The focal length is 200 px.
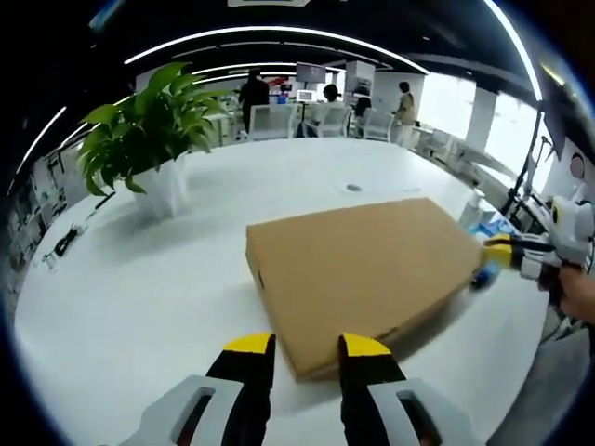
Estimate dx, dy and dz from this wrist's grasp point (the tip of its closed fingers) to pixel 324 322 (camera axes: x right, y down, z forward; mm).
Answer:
(15, 6, 9)

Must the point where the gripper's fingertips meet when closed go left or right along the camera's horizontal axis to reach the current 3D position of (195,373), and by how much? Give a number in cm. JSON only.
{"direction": "left", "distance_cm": 12.4}

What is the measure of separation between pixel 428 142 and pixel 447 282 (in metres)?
4.95

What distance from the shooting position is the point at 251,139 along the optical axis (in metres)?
1.79

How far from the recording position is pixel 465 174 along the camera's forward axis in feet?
10.41

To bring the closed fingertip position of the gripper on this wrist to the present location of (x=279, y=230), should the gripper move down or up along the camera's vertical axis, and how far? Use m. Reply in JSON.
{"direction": "up", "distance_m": 0.064}

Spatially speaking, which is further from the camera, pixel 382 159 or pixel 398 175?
pixel 382 159

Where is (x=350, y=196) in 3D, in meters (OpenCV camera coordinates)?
(0.104, -0.116, 0.460)

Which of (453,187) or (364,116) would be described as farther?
(364,116)

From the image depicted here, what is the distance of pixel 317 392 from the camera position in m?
0.16

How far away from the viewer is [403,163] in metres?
0.74

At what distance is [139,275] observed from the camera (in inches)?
9.72

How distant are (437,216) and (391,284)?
0.17 meters

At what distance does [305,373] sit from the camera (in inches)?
4.27

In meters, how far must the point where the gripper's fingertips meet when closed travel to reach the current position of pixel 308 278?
0.04

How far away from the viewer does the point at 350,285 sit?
0.521 ft

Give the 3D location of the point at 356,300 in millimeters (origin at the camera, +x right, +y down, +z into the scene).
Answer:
(39, 44, 148)

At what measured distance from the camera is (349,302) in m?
0.15

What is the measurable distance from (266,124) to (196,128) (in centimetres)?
173.9

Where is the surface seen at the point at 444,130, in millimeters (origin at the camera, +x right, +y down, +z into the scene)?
(3384, -2803, 3333)

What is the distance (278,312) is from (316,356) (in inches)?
1.68

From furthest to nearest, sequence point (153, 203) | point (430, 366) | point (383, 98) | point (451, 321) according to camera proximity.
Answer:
point (383, 98), point (153, 203), point (451, 321), point (430, 366)

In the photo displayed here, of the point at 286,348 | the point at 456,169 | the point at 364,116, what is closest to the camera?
the point at 286,348

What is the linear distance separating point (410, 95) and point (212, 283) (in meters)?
3.78

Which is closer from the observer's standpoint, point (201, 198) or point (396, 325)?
point (396, 325)

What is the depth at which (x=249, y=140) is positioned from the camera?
1793mm

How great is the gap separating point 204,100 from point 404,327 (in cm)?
55.1
